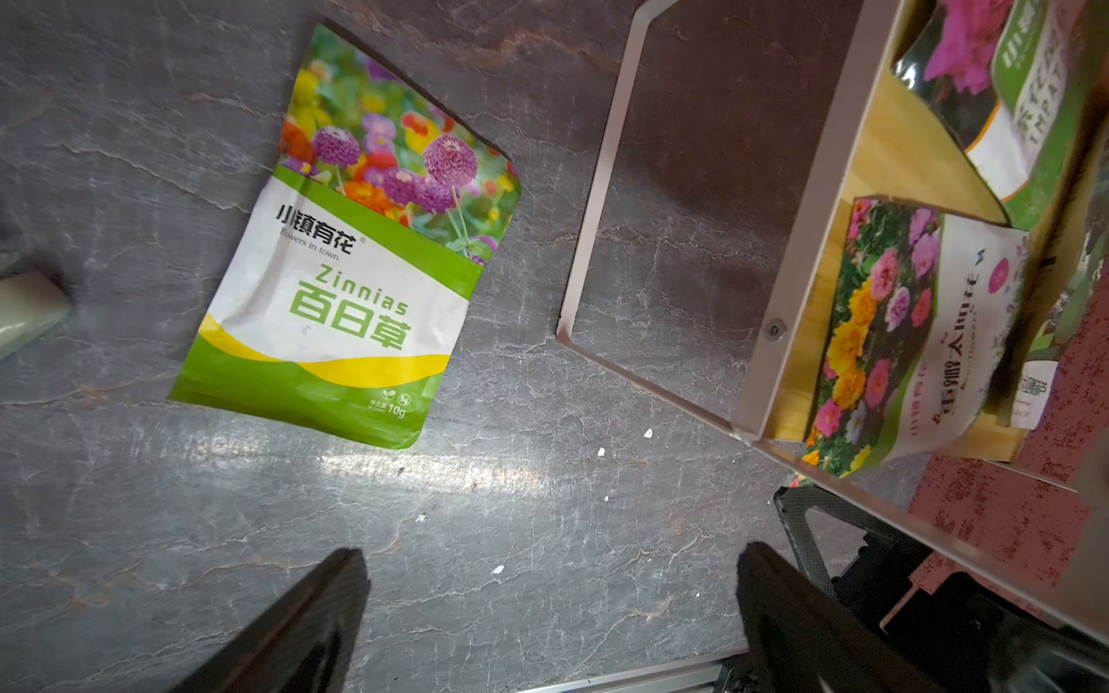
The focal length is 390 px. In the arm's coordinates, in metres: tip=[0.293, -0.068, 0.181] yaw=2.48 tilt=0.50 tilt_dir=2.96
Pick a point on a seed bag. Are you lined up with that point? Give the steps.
Seed bag: pixel (1003, 61)
Where the gripper would land: (432, 370)
Offset right in the image: about 0.171 m
Offset up in the image: about 0.128 m
Image right, in the arm's axes = (cos(yaw), sin(yaw)) = (cos(2.48), sin(2.48)) = (-0.789, 0.614)
Image up, in the arm's axes = (-sin(yaw), cos(yaw)) = (-0.614, -0.789)
Move = offset right * image right + offset up * image up = 0.171 * (-0.789, 0.614) + 0.128 * (-0.614, -0.789) = (-0.214, 0.004) m
New position = tip + move = (0.293, -0.068) + (-0.214, 0.004) = (0.079, -0.064) m
Length of the move = sqrt((-0.214)^2 + 0.004^2) = 0.214 m
Lined up (within 0.02 m)? 0.214 >= 0.02, so no
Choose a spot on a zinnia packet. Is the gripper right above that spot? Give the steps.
Zinnia packet: pixel (387, 200)
Where the gripper would land: (432, 370)
Offset right in the image: about -0.018 m
Offset up in the image: about 0.091 m
Image right, in the arm's axes = (cos(yaw), sin(yaw)) = (cos(2.48), sin(2.48)) = (-0.789, 0.614)
Image up, in the arm's axes = (-sin(yaw), cos(yaw)) = (-0.614, -0.789)
Move = offset right * image right + offset up * image up = -0.018 * (-0.789, 0.614) + 0.091 * (-0.614, -0.789) = (-0.042, -0.083) m
New position = tip + move = (0.293, -0.068) + (-0.042, -0.083) = (0.251, -0.151) m
Length of the move = sqrt((-0.042)^2 + (-0.083)^2) = 0.093 m
Lined up (within 0.02 m)? 0.093 >= 0.02, so no
